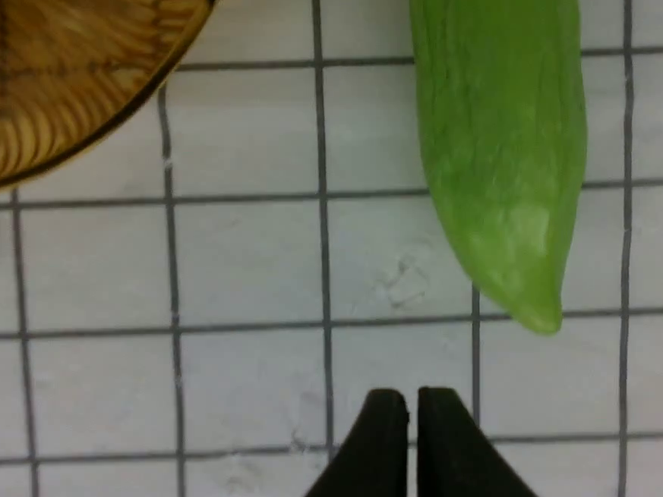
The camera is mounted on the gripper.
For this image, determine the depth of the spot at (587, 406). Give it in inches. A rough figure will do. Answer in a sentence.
In this image, the depth of the spot at (587, 406) is roughly 9 in.
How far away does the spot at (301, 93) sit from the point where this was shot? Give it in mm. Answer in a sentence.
In this image, the depth of the spot at (301, 93) is roughly 219 mm.
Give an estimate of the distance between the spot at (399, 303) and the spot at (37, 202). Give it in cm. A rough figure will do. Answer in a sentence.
In the real scene, the spot at (399, 303) and the spot at (37, 202) are separated by 12 cm, point to point.
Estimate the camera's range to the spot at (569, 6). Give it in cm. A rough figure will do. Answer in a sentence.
Seen from the camera, the spot at (569, 6) lies at a depth of 18 cm.
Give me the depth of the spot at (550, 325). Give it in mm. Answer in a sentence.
Along the camera's viewing axis, the spot at (550, 325) is 186 mm out.
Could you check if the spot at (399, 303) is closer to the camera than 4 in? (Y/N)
N.
